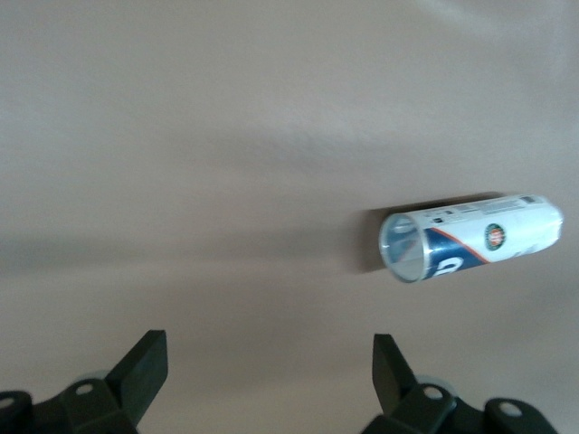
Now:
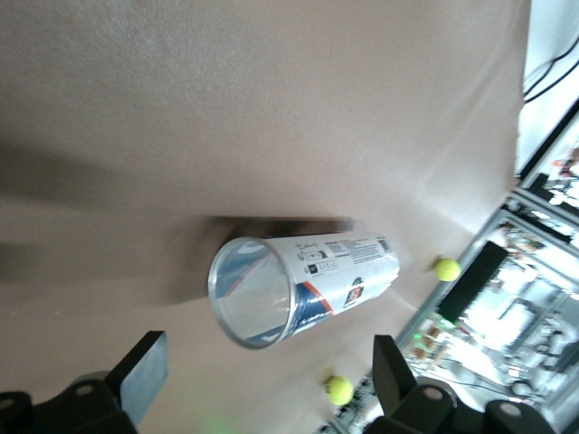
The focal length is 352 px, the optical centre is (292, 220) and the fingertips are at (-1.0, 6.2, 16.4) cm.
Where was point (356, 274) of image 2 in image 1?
[488, 221]
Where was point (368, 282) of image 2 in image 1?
[510, 229]
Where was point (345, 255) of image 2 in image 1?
[473, 210]
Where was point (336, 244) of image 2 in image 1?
[465, 205]
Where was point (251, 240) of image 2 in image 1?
[399, 216]
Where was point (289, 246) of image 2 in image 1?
[420, 212]
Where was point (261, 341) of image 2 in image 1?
[414, 278]
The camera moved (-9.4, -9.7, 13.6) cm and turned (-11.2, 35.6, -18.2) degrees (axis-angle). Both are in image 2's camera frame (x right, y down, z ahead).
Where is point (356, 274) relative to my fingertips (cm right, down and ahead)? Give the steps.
Match in image 1: (488, 221)
Lens distortion: small
With the camera's turn undone = (488, 221) rotated by (11.2, -35.6, 18.2) degrees = (257, 176)
Disparity in x = 257 − 356 = -99 px
Pixels from centre = 257 − 292 = -35 px
Depth = (focal length × move right − pixels from centre × move ahead) / disparity = (352 × (-9.4) − (-35) × 13.6) / (-99) = (-3308.8 − (-476)) / (-99) = -2832.8 / (-99) = 28.6 cm
Right of the camera = (x − centre x) × depth / focal length = (356 − 292) × 28.6 / 352 = 5.2 cm
Down from the camera = (y − centre y) × depth / focal length = (274 − 220) × 28.6 / 352 = 4.4 cm
From the fingertips = (right, down, depth) − fingertips = (5.2, 4.4, 28.6) − (-1.0, 6.2, 16.4) = (6.2, -1.8, 12.2) cm
Would closing now pinch that exact spot? no
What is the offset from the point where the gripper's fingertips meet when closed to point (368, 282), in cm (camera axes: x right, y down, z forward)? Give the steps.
Match in image 1: (510, 229)
Lens distortion: small
With the camera's turn undone = (510, 229) rotated by (11.2, -35.6, 18.2) degrees = (270, 188)
Disparity in x = 270 − 368 = -98 px
Pixels from centre = 270 − 292 = -22 px
Depth = (focal length × move right − pixels from centre × move ahead) / disparity = (352 × (-9.4) − (-22) × 13.6) / (-98) = (-3308.8 − (-299.2)) / (-98) = -3009.6 / (-98) = 30.7 cm
Right of the camera = (x − centre x) × depth / focal length = (368 − 292) × 30.7 / 352 = 6.6 cm
Down from the camera = (y − centre y) × depth / focal length = (282 − 220) × 30.7 / 352 = 5.4 cm
From the fingertips = (right, down, depth) − fingertips = (6.6, 5.4, 30.7) − (-1.0, 6.2, 16.4) = (7.6, -0.8, 14.3) cm
Would closing now pinch that exact spot? no
